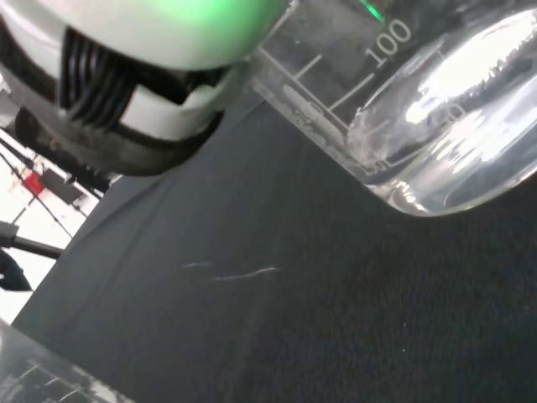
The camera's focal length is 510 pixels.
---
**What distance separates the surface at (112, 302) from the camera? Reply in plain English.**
I'd say 41.3 cm.

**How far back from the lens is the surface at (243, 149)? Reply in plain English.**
That's 45.4 cm.

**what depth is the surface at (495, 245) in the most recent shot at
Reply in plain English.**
That's 17.4 cm.

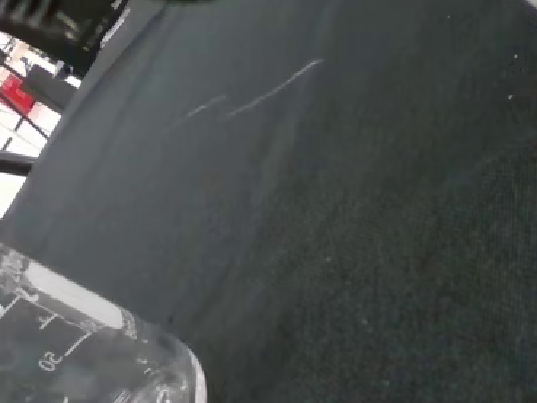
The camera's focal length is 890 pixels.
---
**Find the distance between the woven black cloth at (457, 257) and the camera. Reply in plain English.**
13.3 cm from the camera.

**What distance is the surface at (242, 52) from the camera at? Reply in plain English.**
Roughly 33.4 cm.

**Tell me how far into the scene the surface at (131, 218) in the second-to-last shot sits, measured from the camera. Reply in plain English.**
56.4 cm.

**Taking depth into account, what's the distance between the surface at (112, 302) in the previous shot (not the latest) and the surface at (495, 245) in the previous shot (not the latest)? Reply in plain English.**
It's about 32.0 cm.

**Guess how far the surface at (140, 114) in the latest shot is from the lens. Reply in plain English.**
That's 44.3 cm.

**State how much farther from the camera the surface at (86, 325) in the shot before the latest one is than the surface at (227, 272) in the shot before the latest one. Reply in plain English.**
Just about 11.4 cm.

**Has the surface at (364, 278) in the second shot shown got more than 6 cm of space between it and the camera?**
Yes.

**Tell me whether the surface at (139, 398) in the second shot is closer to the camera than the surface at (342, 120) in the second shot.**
Yes.

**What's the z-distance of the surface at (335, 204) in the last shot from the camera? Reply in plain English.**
18.3 cm.

